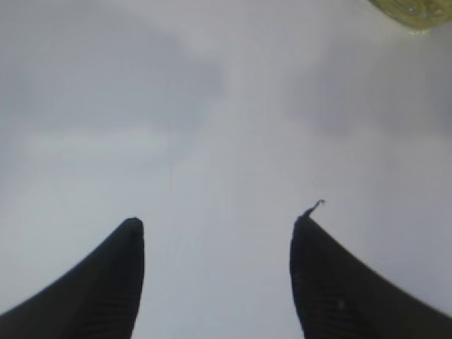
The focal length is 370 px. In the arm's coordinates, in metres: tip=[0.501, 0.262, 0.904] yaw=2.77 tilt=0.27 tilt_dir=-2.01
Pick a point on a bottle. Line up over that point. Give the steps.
Bottle: pixel (417, 1)
Spot straight below the gripper: (210, 172)
Gap right in the picture ≈ 0.121 m
Gap up in the picture ≈ 0.106 m
Picture right, in the arm's axes = (cos(yaw), sin(yaw)) = (cos(2.77), sin(2.77)) = (-0.932, 0.363)
Picture up, in the arm's axes = (-sin(yaw), cos(yaw)) = (-0.363, -0.932)
Move = gap right × picture right + gap up × picture up = 0.121 × (-0.932, 0.363) + 0.106 × (-0.363, -0.932) = (-0.151, -0.055) m
Goal = tip + move = (0.501, 0.262) + (-0.151, -0.055) = (0.350, 0.207) m
Distance to move = √((-0.151)² + (-0.055)²) = 0.161 m
Lined up already (within 0.02 m)? 0.161 ≥ 0.02, so no
